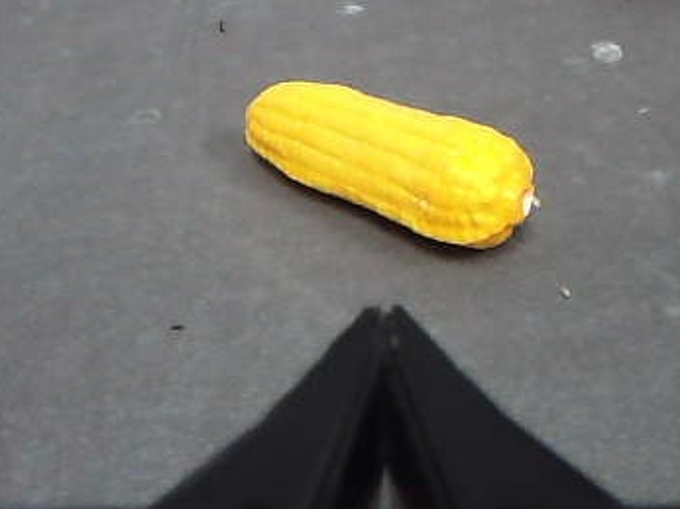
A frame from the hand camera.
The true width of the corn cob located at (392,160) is 0.042 m.
